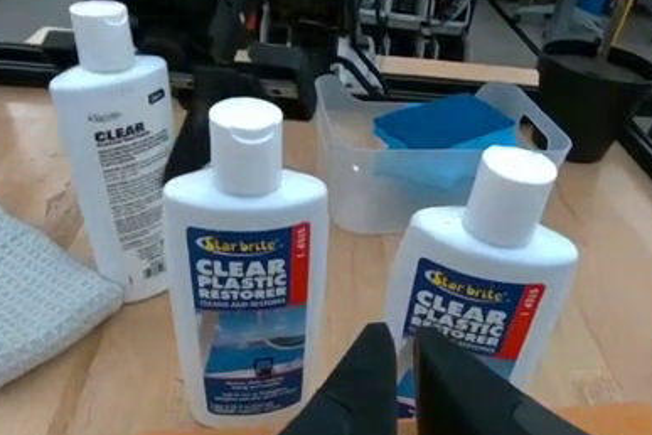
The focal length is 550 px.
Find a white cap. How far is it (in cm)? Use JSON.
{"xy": [516, 172], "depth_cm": 18.7}
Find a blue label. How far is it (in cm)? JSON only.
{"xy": [246, 265], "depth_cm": 22.4}
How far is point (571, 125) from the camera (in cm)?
55.7
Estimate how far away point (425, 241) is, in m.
0.21
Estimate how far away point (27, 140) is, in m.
0.50
